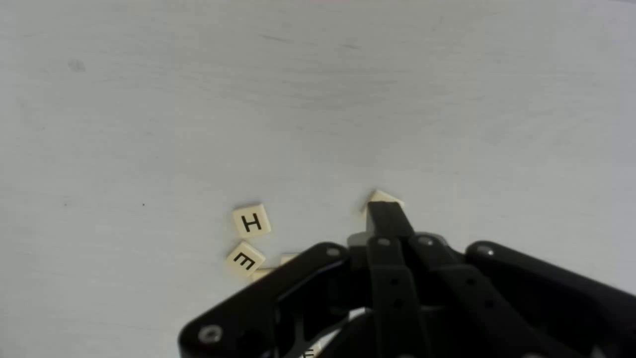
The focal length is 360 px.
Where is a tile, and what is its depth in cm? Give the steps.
Position in the image: (250, 220)
Edges: (236, 226), (267, 216)
Span in pixels = sqrt((267 - 236)^2 + (226 - 216)^2) = 33 px
True span ≈ 2.0 cm
Distance from the camera = focal length * true span / span in pixels = 360 * 2.0 / 33 = 21.8 cm
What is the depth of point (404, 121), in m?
0.19
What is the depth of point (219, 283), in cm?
23.4
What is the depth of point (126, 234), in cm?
21.9
